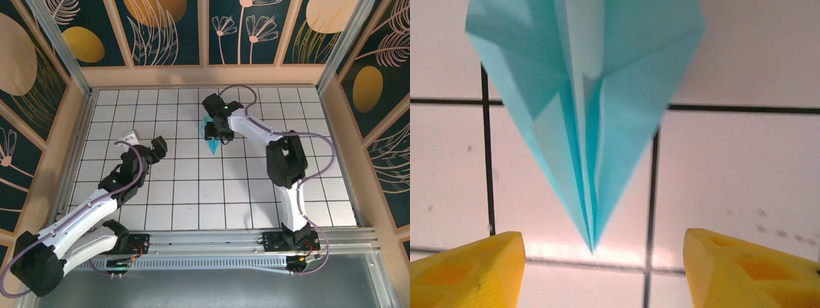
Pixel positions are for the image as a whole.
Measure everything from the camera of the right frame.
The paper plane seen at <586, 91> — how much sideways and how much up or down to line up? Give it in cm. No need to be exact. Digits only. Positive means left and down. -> (1, -3)
